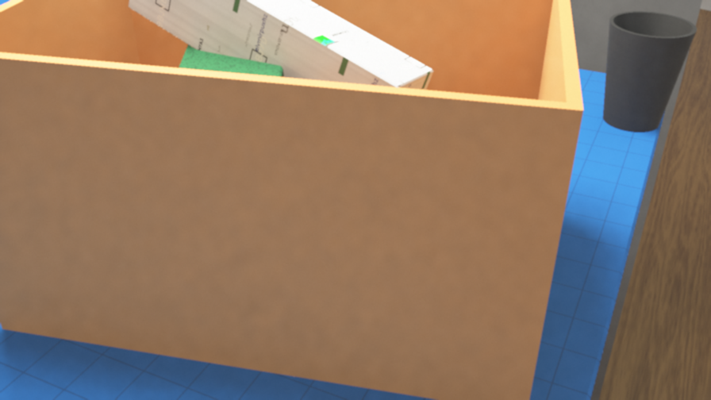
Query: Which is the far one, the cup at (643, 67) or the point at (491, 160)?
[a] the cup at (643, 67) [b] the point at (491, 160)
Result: [a]
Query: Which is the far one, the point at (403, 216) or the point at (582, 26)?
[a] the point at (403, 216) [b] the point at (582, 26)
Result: [b]
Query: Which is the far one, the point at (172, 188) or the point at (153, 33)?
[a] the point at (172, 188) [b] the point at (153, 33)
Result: [b]
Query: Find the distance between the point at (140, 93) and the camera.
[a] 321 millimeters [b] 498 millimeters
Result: [a]
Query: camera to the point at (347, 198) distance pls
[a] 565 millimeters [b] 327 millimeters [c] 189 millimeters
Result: [b]
